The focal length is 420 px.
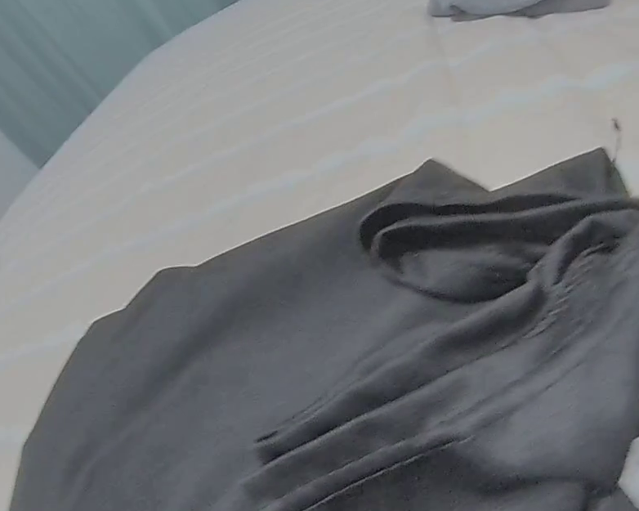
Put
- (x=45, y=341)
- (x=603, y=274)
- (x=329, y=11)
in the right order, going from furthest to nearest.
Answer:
(x=329, y=11), (x=45, y=341), (x=603, y=274)

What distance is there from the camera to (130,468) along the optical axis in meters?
0.15

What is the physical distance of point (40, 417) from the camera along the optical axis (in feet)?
0.73

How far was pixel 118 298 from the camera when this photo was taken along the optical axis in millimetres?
276

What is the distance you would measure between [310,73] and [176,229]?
0.19 meters

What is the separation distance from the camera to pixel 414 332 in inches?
5.11

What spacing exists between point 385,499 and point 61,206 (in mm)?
607

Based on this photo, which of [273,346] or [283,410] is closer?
[283,410]

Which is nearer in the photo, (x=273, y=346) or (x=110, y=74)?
(x=273, y=346)

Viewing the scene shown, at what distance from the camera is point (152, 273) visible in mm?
273

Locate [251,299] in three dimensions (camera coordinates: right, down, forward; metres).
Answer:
(-0.028, 0.018, 0.174)

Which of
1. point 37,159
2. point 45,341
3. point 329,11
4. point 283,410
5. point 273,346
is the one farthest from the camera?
point 37,159

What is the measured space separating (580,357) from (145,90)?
935 mm

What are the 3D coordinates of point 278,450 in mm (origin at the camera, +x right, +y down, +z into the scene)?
(-14, 59, 122)

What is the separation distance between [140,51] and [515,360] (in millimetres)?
2033

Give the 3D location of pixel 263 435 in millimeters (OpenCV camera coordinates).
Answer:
(-19, 58, 130)

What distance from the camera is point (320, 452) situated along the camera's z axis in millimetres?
113

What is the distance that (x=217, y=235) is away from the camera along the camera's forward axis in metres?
0.26

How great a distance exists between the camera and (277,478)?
114 millimetres

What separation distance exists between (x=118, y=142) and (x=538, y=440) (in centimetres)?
66.3

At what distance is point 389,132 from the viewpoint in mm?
246

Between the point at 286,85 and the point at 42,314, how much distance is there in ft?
0.97

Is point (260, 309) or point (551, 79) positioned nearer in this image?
point (260, 309)
